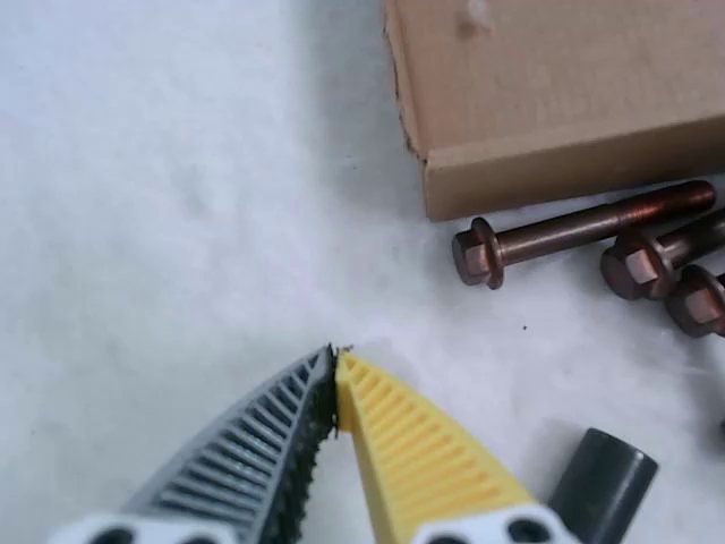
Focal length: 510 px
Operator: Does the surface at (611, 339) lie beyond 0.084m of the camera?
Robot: yes
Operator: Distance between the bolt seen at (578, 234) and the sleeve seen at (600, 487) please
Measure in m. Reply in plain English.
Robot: The vector from the bolt seen at (578, 234) to the sleeve seen at (600, 487) has a length of 0.059m.
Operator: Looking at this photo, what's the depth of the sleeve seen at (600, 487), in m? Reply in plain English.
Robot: The depth of the sleeve seen at (600, 487) is 0.116m.
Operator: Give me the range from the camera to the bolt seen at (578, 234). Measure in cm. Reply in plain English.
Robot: The camera is separated from the bolt seen at (578, 234) by 12.8cm.
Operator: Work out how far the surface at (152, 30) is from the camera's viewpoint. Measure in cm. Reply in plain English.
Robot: The surface at (152, 30) lies at roughly 17.5cm from the camera.
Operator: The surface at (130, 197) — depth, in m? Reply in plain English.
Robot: The camera is separated from the surface at (130, 197) by 0.162m.
